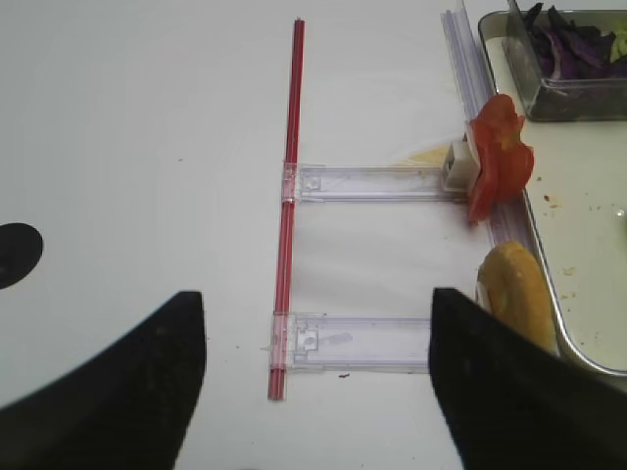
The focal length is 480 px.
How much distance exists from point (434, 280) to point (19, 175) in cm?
36.4

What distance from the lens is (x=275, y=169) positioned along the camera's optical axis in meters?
0.418

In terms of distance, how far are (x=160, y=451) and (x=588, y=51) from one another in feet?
1.621

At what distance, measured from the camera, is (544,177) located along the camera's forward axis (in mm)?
403

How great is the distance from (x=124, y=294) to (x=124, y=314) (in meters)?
0.016

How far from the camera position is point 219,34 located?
0.526 m

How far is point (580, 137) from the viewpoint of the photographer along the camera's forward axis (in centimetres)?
42.5

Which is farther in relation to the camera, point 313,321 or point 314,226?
point 314,226

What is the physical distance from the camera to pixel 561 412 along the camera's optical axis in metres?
0.065

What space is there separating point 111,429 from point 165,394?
0.024m

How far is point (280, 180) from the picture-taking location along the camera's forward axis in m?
0.411

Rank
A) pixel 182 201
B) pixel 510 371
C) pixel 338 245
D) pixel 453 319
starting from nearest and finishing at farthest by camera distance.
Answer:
pixel 510 371, pixel 453 319, pixel 338 245, pixel 182 201

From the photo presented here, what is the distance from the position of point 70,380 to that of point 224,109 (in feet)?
1.335

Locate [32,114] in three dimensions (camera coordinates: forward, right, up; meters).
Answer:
(0.466, -0.271, 0.095)

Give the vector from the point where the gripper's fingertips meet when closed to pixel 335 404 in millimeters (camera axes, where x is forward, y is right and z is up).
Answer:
(189, 12, -96)

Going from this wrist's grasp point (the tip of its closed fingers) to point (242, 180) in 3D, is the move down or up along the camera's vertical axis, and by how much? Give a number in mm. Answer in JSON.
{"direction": "up", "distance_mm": 55}

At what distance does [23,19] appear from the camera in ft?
1.811

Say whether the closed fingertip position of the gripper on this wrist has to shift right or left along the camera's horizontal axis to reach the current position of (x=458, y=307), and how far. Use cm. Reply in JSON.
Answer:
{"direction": "right", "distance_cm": 3.0}

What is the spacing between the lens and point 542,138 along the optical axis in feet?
1.397

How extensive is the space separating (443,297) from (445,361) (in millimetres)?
14

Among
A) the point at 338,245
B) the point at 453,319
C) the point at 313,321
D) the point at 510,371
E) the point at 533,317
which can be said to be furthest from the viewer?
the point at 338,245

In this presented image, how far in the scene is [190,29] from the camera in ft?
1.744

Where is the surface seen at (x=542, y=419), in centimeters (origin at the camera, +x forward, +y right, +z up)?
(6.6, 3.1, -2.8)

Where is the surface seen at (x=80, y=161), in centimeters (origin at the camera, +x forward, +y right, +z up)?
(43.1, -20.8, 4.6)

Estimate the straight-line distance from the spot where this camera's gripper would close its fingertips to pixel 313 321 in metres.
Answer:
0.226

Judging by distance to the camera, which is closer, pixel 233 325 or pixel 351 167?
pixel 233 325
